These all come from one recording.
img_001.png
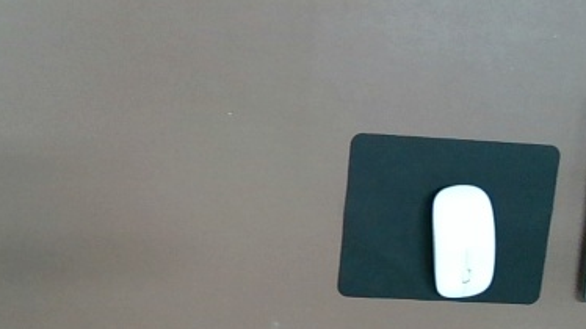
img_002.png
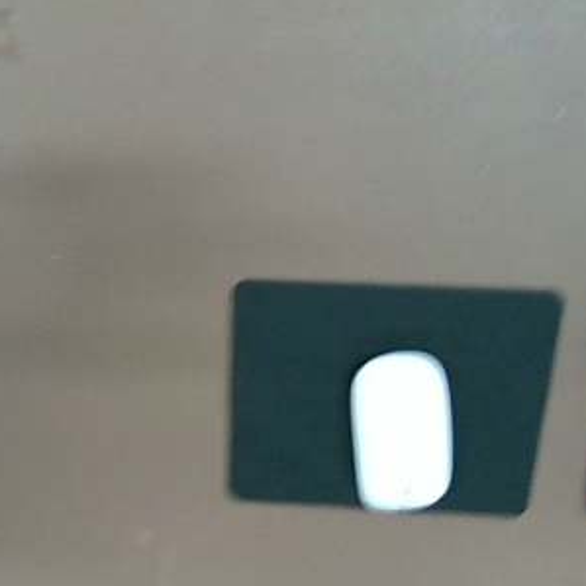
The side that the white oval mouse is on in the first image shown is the right.
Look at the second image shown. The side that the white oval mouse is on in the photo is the right.
